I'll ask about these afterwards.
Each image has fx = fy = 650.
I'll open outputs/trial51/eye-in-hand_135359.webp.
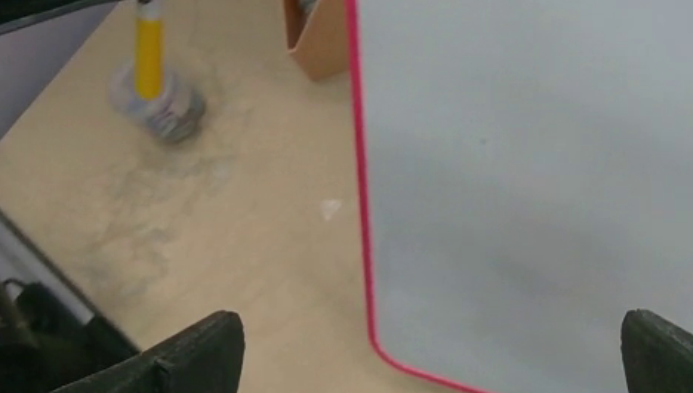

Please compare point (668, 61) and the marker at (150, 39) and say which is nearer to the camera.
point (668, 61)

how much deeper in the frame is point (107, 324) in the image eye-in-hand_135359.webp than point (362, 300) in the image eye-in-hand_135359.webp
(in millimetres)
around 73 mm

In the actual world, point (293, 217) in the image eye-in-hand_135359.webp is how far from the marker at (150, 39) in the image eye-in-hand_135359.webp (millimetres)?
around 230 mm

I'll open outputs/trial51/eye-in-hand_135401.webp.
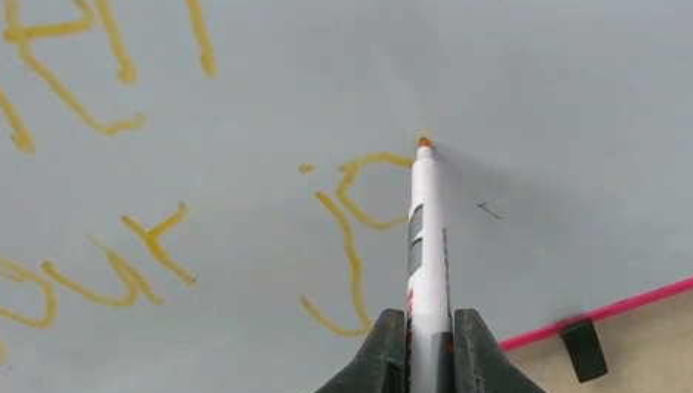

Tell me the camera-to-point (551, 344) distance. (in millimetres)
around 269 mm

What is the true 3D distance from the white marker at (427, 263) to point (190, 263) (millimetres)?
around 104 mm

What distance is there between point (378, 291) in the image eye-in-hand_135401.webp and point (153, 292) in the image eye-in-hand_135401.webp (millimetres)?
around 78 mm

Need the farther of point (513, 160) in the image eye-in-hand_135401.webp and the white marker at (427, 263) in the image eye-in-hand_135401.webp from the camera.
point (513, 160) in the image eye-in-hand_135401.webp

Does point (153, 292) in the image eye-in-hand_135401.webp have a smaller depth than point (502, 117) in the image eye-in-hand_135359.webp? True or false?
true

